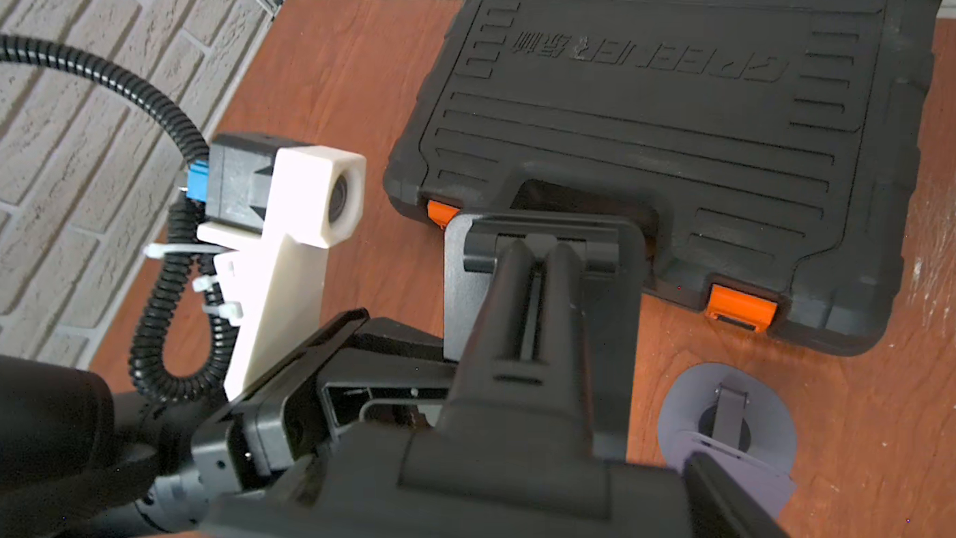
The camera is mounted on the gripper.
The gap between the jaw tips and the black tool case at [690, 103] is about 11.6 in.
